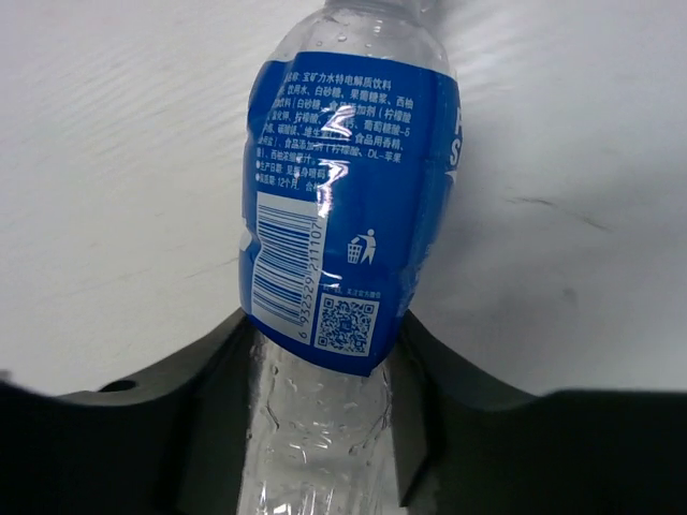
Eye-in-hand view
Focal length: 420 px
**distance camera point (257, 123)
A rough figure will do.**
0.10 meters

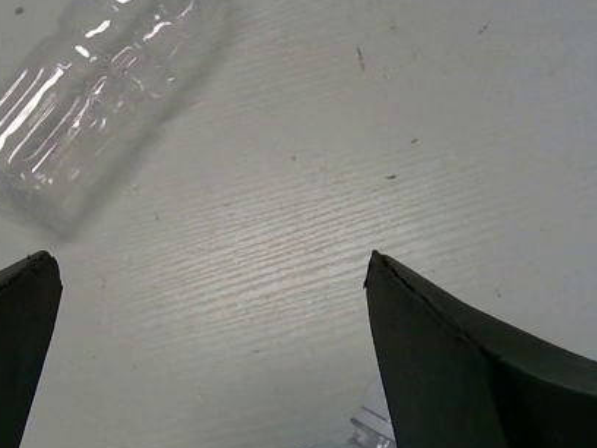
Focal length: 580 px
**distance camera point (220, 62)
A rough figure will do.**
0.33 meters

